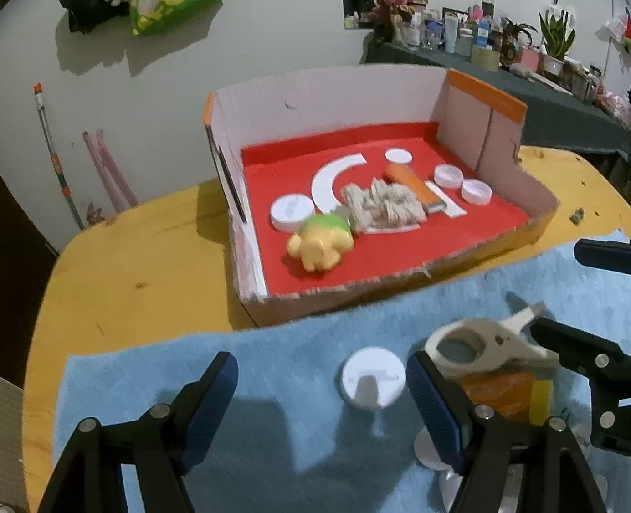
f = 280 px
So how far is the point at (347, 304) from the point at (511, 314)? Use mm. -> 127 mm.
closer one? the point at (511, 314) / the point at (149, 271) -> The point at (511, 314).
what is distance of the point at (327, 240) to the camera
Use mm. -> 182 mm.
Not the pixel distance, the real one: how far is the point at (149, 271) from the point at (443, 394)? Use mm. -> 268 mm.
